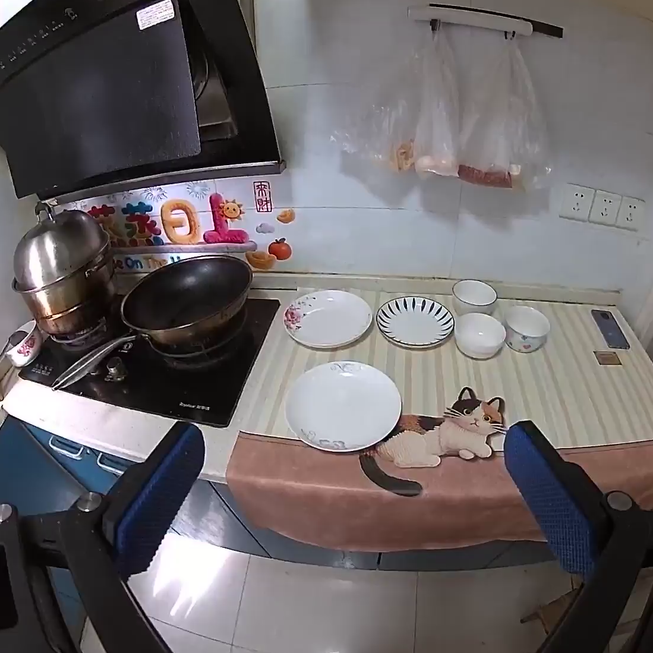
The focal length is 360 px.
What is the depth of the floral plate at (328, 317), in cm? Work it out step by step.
Real size ≈ 20.9 cm
Edge pixels: (283, 319), (372, 319)
Apparent size = 372 - 283 = 89 px
Distance from the camera = focal length × real size / apparent size = 360 × 20.9 / 89 = 84.5 cm
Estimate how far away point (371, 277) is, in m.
0.93
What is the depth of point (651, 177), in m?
0.64
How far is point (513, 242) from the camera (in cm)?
82.7
